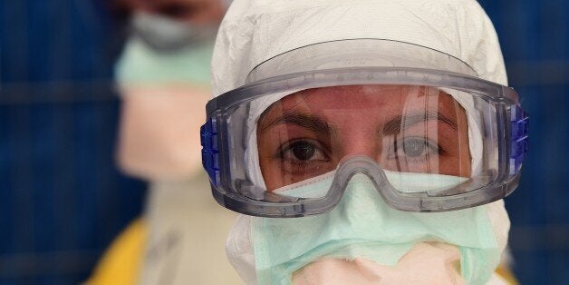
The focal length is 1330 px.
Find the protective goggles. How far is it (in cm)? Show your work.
Position in the image: (361, 132)
Edges: (201, 137), (527, 123)
Span in the image = √((527 − 201)² + (137 − 123)²) = 326 px
Actual span ≈ 17.3 cm
Depth = focal length × actual span ÷ span in the image = 1330 × 17.3 ÷ 326 = 70.6 cm
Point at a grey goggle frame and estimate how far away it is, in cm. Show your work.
Position in the image: (359, 164)
Edges: (204, 153), (525, 134)
Span in the image = √((525 − 204)² + (153 − 134)²) = 322 px
Actual span ≈ 16.9 cm
Depth = focal length × actual span ÷ span in the image = 1330 × 16.9 ÷ 322 = 69.8 cm
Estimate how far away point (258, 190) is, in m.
0.72
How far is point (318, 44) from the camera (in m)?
0.71
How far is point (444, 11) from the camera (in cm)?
73.1
